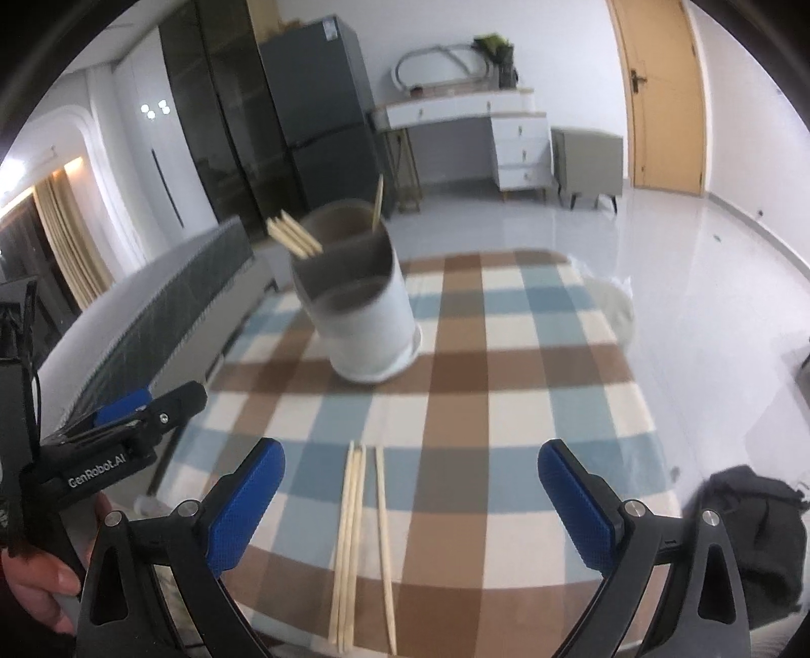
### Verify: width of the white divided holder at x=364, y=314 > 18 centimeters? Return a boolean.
False

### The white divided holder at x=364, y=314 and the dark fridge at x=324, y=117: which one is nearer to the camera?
The white divided holder

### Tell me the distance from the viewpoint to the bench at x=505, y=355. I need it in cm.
34.7 centimeters

